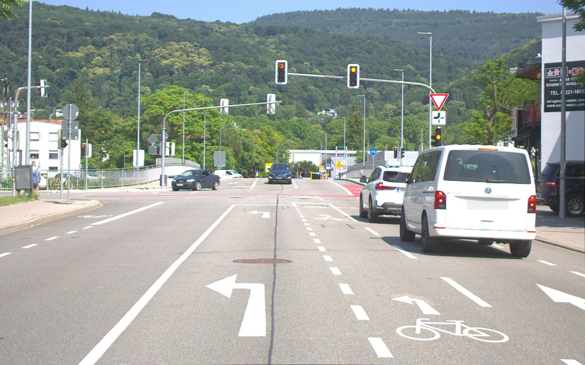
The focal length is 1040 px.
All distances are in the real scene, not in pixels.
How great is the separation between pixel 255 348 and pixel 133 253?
892cm

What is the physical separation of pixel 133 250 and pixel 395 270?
5050mm

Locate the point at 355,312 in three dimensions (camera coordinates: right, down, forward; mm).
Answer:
(668, 1369, 10768)

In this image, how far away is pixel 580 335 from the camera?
963 centimetres

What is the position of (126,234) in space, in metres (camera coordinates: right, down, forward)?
(-3.40, 1.14, 21.67)

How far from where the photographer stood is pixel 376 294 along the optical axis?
40.0 feet

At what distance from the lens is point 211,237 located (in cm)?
2069

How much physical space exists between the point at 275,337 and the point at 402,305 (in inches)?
97.5

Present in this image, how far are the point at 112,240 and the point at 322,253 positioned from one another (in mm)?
4657

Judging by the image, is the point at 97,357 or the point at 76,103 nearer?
the point at 97,357

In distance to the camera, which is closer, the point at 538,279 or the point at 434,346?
the point at 434,346

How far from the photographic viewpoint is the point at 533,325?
10076 mm

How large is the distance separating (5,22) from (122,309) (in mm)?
17192

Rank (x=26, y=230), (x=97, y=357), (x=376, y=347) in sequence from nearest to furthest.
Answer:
(x=97, y=357)
(x=376, y=347)
(x=26, y=230)

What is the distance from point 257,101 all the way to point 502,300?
57863mm

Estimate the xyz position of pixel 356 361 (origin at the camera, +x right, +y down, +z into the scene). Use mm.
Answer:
(504, 1395, 7999)

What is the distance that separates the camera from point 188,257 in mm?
16357

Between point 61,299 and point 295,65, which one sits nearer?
point 61,299

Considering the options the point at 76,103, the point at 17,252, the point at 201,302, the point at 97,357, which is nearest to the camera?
the point at 97,357

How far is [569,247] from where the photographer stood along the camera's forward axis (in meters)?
21.8

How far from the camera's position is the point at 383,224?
1070 inches

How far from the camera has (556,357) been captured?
8561 mm

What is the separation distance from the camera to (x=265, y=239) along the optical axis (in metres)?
20.1
